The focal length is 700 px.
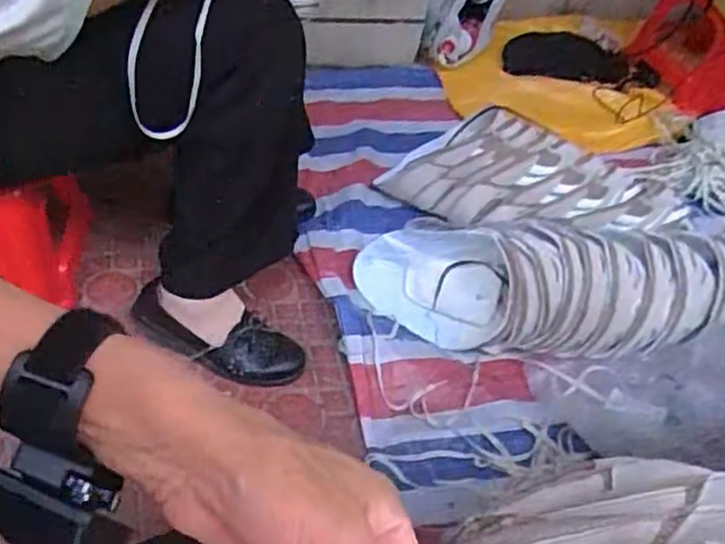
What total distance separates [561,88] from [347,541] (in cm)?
147.3

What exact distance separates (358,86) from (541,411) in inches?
33.76

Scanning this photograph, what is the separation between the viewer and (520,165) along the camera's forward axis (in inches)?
46.48

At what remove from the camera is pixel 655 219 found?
115.0cm

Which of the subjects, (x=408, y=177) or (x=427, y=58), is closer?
(x=408, y=177)

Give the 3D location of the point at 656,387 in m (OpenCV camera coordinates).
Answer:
(0.403, 0.160, 1.033)

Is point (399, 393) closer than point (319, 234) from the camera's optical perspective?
Yes

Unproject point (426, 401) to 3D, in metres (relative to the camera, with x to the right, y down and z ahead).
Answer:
(0.084, 0.179, 0.992)

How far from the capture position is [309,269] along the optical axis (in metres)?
1.13

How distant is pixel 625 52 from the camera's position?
5.312ft

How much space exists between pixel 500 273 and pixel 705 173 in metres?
0.58

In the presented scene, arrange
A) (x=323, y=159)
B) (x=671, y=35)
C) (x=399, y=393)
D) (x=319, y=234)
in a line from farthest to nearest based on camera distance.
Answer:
(x=671, y=35)
(x=323, y=159)
(x=319, y=234)
(x=399, y=393)

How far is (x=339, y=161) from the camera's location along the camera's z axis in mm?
1362

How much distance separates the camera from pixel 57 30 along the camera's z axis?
57.0 centimetres

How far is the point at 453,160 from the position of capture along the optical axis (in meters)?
1.20

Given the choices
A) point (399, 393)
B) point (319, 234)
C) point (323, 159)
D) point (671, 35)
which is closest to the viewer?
point (399, 393)

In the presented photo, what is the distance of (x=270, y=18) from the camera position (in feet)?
2.64

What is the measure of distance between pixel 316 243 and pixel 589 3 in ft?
3.67

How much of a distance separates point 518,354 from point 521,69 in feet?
2.69

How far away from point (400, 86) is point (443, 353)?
0.72 meters

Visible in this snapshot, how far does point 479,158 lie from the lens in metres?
1.18

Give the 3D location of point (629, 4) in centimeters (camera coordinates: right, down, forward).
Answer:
(66.1, -67.5, 184.3)

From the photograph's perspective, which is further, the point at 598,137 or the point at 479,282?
the point at 598,137
